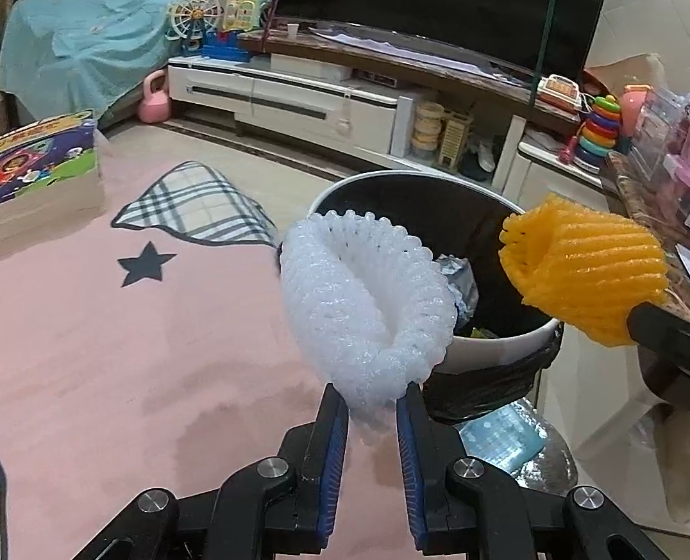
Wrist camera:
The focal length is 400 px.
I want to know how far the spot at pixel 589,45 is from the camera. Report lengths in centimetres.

Estimated at 89.4 centimetres.

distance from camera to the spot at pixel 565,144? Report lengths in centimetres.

I'd estimate 101.8 centimetres.

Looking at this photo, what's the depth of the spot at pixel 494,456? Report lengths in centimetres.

About 39.3 centimetres from the camera.

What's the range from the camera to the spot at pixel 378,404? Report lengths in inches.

Looks like 4.0 inches.

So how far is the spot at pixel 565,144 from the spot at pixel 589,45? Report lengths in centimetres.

Straight line: 35.3 centimetres.

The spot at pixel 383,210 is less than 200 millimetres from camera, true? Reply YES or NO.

NO

